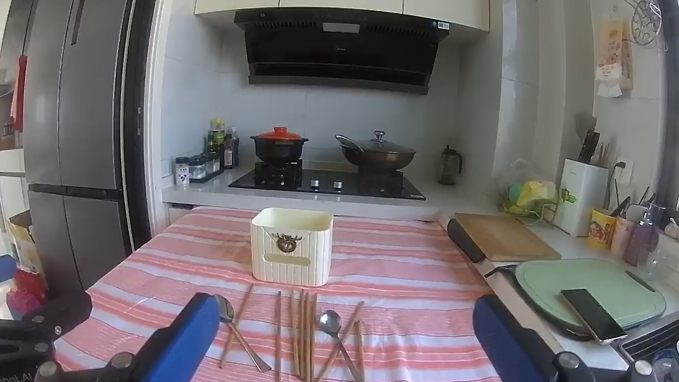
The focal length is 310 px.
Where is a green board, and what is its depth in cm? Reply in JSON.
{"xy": [543, 287], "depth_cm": 50.1}
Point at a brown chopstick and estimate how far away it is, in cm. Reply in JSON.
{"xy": [237, 319], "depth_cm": 49.1}
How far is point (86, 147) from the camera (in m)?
0.926
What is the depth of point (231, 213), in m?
1.011
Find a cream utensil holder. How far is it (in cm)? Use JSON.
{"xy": [293, 242], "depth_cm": 59.6}
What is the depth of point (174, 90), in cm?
103.1
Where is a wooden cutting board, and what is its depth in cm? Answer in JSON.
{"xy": [501, 237], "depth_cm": 74.2}
